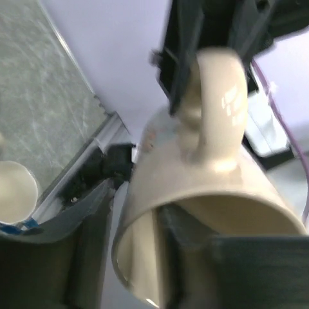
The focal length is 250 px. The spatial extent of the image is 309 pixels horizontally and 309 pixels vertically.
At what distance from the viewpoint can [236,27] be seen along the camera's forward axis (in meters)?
0.15

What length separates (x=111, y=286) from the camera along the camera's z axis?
587 millimetres

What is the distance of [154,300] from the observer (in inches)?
5.49

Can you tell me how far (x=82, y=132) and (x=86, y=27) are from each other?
0.31 meters

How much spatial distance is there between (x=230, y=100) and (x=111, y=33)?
2.288 feet

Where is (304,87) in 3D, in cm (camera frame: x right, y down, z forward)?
(41.7, -18.7, 71.5)

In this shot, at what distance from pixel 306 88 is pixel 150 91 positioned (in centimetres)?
44.0

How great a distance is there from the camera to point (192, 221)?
8.9cm

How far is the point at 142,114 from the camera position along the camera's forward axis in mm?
820

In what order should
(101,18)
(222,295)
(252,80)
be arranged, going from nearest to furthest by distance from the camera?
(222,295) → (252,80) → (101,18)

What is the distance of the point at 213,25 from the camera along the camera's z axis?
7.05 inches

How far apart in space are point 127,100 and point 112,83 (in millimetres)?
70

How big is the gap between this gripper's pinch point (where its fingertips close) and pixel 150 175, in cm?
2.8

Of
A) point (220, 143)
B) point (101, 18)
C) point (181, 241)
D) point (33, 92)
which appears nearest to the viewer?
point (181, 241)

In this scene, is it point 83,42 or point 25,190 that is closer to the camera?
point 25,190

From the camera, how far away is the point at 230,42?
0.479 ft

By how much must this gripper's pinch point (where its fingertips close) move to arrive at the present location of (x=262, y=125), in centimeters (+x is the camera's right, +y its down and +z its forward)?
(18.2, -6.5, 25.3)

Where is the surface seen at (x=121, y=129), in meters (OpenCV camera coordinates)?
(-0.109, -0.085, 0.837)

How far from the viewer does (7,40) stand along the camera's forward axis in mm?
512

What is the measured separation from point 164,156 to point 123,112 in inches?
28.45

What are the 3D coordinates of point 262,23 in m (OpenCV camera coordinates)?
(0.064, -0.078, 0.153)

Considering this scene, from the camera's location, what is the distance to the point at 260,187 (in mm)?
102

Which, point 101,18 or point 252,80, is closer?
point 252,80

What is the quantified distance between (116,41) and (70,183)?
0.42 meters

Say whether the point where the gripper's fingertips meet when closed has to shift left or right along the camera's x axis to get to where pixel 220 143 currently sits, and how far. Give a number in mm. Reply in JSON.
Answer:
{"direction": "right", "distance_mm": 39}

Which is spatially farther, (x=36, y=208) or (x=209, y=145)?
(x=36, y=208)

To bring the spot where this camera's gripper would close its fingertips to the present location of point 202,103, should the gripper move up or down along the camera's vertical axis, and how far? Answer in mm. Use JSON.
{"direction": "up", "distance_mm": 39}
